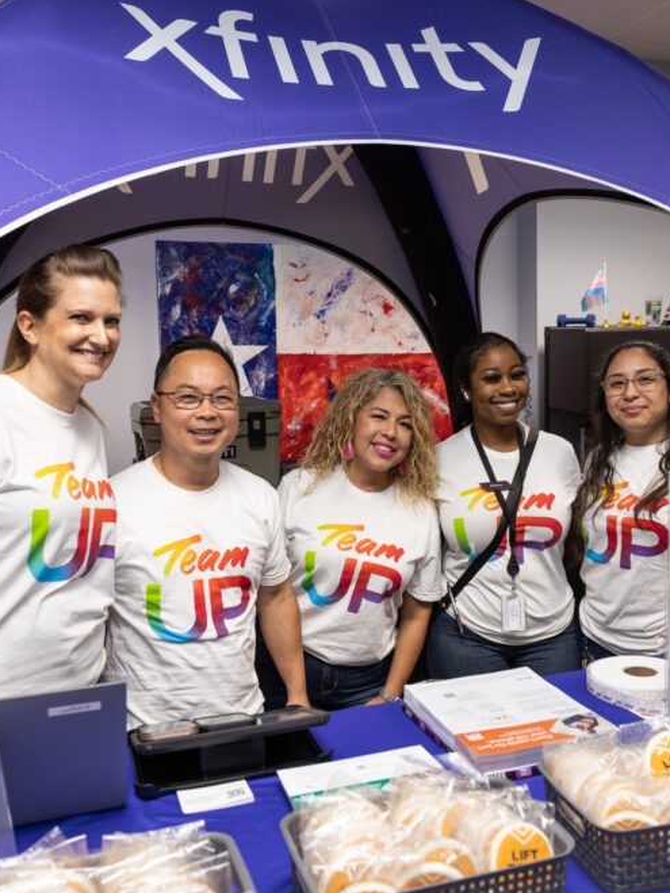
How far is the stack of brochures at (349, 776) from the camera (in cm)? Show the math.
Edges: (283, 790), (430, 753)
Actual span ~ 23.9 cm
Span in pixels = sqrt((430 - 283)**2 + (790 - 753)**2) = 152 px
Focal length ~ 830 px
Distance = focal length * actual span / span in pixels = 830 * 23.9 / 152 = 130.5 cm
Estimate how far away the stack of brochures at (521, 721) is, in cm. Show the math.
Edges: (403, 695), (613, 727)
Actual span ~ 37.5 cm
Span in pixels = sqrt((613 - 403)**2 + (727 - 695)**2) = 212 px
Distance = focal length * actual span / span in pixels = 830 * 37.5 / 212 = 146.8 cm
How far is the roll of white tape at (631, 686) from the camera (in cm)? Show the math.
Edges: (586, 685), (666, 685)
Actual span ~ 15.8 cm
Span in pixels = 666 - 586 = 80 px
Distance = focal length * actual span / span in pixels = 830 * 15.8 / 80 = 163.9 cm
